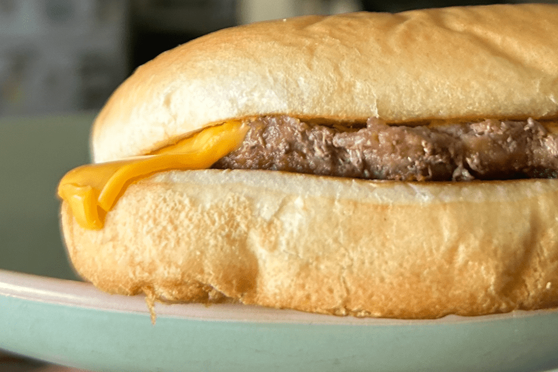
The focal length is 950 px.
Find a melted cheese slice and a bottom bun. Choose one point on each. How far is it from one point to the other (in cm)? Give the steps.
Melted cheese slice: at (120, 174), depth: about 15.4 cm
Bottom bun: at (391, 242), depth: about 14.8 cm
Difference across the image: about 4.5 cm
Depth difference = 15.4 - 14.8 = 0.6 cm
Total distance = sqrt(difference across the image^2 + depth difference^2) = sqrt(4.5^2 + 0.6^2) = 4.5 cm
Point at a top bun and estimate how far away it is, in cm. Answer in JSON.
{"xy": [403, 73], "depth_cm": 15.3}
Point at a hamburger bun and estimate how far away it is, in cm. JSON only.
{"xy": [395, 219], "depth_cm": 14.8}
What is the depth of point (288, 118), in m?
0.155
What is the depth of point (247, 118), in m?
0.156
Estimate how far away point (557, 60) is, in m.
0.159
